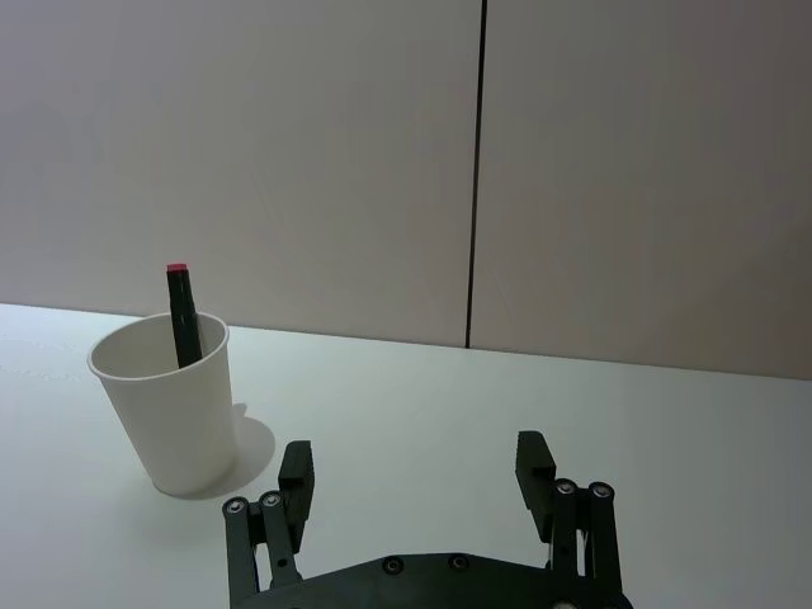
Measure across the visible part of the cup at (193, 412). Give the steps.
True span ~ 13.4 cm
Edges: (142, 319), (227, 473)
Apparent span = sqrt((227 - 142)**2 + (473 - 319)**2) = 176 px
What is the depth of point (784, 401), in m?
0.470
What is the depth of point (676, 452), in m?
0.417
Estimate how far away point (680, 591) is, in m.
0.313
